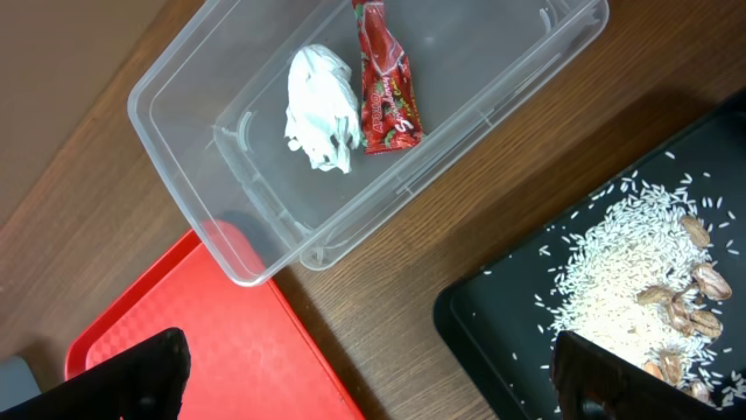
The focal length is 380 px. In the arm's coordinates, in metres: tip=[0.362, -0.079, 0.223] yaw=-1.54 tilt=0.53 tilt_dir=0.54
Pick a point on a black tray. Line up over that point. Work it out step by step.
Black tray: pixel (487, 314)
Where the gripper would land: (448, 259)
Error right in the image: about 0.032 m
Error up in the image: about -0.043 m
Image right, in the arm's axes = (cos(yaw), sin(yaw)) = (cos(-1.54), sin(-1.54)) = (0.031, -1.000)
Image up, in the arm's axes = (-sin(yaw), cos(yaw)) = (1.000, 0.031)
Move = error right * image right + error up * image up = 0.032 * (0.031, -1.000) + (-0.043) * (1.000, 0.031) = (-0.042, -0.033) m
New position = tip + move = (0.362, -0.079) + (-0.042, -0.033) = (0.320, -0.112) m
Distance to move = sqrt((-0.042)^2 + (-0.033)^2) = 0.053 m
Lined up before moving (within 0.02 m)? 0.053 >= 0.02, so no
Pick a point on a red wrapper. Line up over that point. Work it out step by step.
Red wrapper: pixel (392, 126)
Where the gripper would land: (448, 259)
Error right in the image: about -0.043 m
Error up in the image: about 0.109 m
Image right, in the arm's axes = (cos(yaw), sin(yaw)) = (cos(-1.54), sin(-1.54)) = (0.031, -1.000)
Image up, in the arm's axes = (-sin(yaw), cos(yaw)) = (1.000, 0.031)
Move = error right * image right + error up * image up = -0.043 * (0.031, -1.000) + 0.109 * (1.000, 0.031) = (0.108, 0.046) m
New position = tip + move = (0.362, -0.079) + (0.108, 0.046) = (0.470, -0.033) m
Distance to move = sqrt(0.108^2 + 0.046^2) = 0.117 m
Lined up before moving (within 0.02 m)? 0.117 >= 0.02, so no
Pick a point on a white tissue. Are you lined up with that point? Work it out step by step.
White tissue: pixel (322, 109)
Where the gripper would land: (448, 259)
Error right in the image: about -0.102 m
Error up in the image: about 0.126 m
Image right, in the arm's axes = (cos(yaw), sin(yaw)) = (cos(-1.54), sin(-1.54)) = (0.031, -1.000)
Image up, in the arm's axes = (-sin(yaw), cos(yaw)) = (1.000, 0.031)
Move = error right * image right + error up * image up = -0.102 * (0.031, -1.000) + 0.126 * (1.000, 0.031) = (0.123, 0.106) m
New position = tip + move = (0.362, -0.079) + (0.123, 0.106) = (0.485, 0.027) m
Distance to move = sqrt(0.123^2 + 0.106^2) = 0.162 m
Lined up (within 0.02 m)? 0.162 >= 0.02, so no
